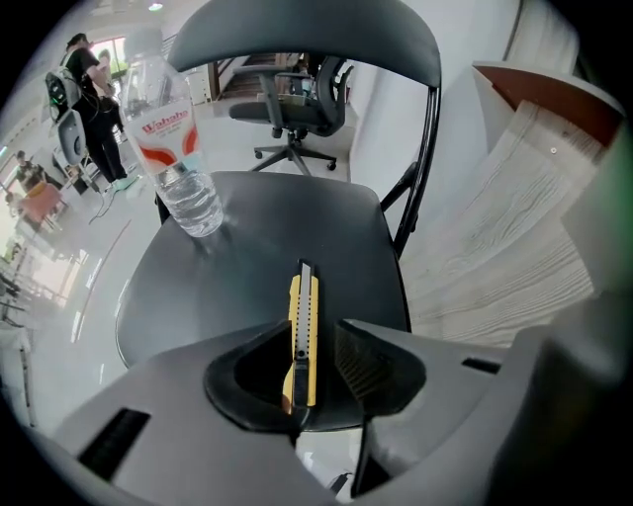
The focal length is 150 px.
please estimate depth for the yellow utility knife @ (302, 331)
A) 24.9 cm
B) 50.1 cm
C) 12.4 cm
C
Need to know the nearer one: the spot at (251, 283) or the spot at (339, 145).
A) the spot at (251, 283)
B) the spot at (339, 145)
A
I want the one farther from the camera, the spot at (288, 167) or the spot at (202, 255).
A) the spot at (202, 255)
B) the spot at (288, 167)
B
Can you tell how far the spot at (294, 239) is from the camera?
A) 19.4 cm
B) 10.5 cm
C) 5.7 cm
A
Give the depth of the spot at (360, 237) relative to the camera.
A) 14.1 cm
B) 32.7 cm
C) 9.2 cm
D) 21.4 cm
D
